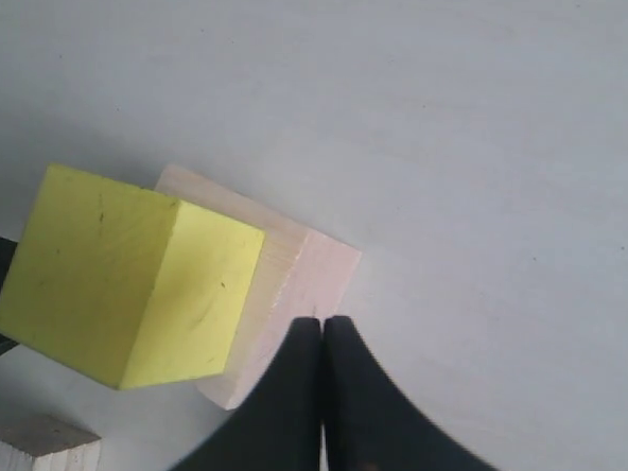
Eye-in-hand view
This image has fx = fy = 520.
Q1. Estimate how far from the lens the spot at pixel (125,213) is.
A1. 17.2 cm

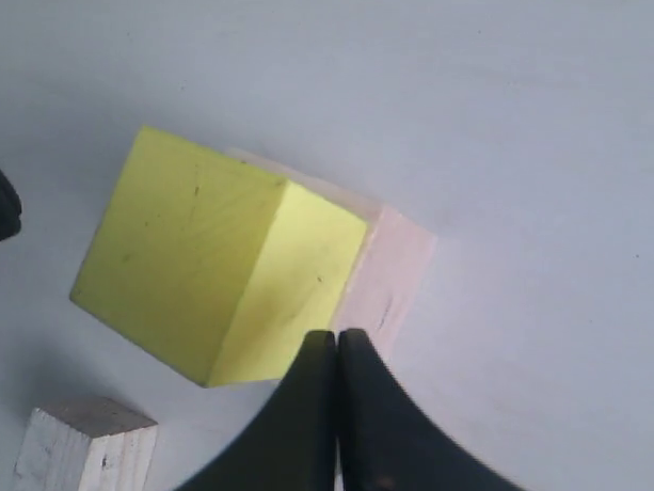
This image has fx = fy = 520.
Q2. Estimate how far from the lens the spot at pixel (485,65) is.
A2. 26.5 cm

